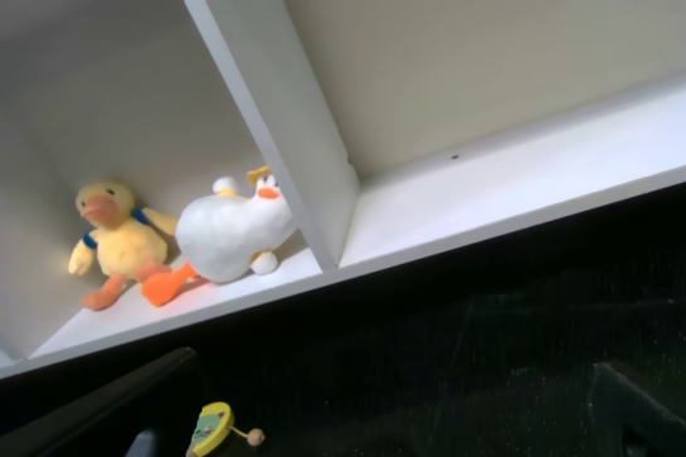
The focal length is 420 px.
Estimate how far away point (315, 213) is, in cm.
31.2
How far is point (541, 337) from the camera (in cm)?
31.0
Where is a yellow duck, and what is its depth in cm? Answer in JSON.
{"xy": [122, 241], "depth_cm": 42.4}
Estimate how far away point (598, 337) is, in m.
0.292
